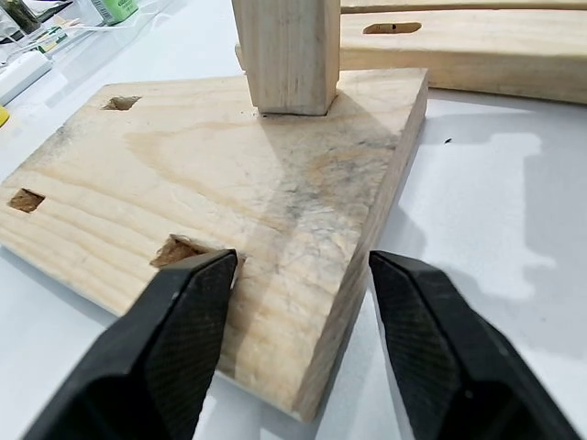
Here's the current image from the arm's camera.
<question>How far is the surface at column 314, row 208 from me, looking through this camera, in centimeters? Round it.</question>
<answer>Estimated at 10 cm.</answer>
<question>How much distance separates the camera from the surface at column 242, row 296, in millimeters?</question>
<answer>93 mm.</answer>
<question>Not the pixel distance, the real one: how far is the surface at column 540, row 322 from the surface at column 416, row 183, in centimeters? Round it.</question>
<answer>About 7 cm, straight-line.</answer>
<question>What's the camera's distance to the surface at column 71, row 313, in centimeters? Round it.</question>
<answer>The surface at column 71, row 313 sits about 15 cm away.</answer>
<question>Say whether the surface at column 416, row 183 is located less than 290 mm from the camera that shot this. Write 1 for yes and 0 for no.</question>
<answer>1</answer>
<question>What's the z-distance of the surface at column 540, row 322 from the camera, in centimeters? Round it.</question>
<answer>Maybe 9 cm.</answer>
